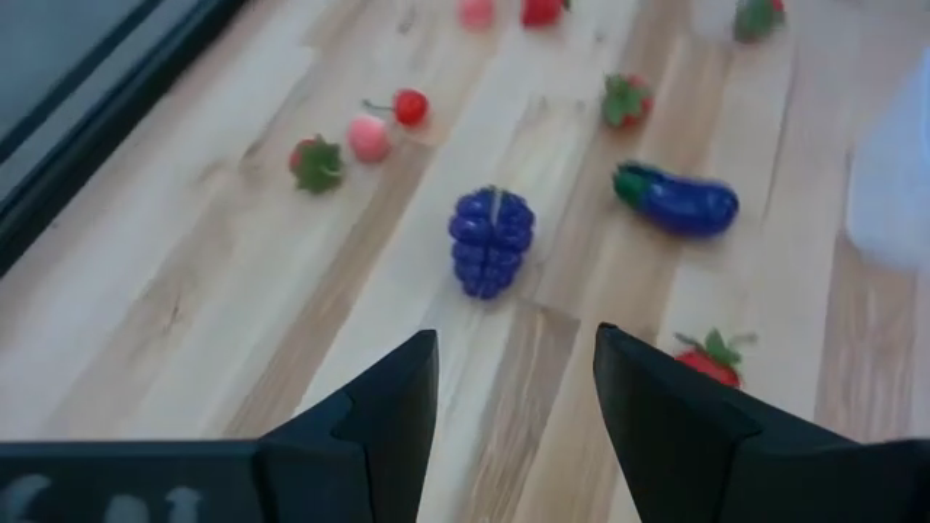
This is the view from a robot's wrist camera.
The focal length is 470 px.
Suppose a hand presses on the camera-view right side of the strawberry located at [625, 103] and shoves it sideways; will the strawberry located at [625, 103] go away from the gripper or toward the gripper?
toward the gripper

Would nudging the eggplant a little to the right in the camera's view make the gap between the eggplant and the gripper larger or smaller?
larger

If this photo were printed on thin paper, held up to a light and viewed from the back, on which side would the eggplant be: left or right?
left

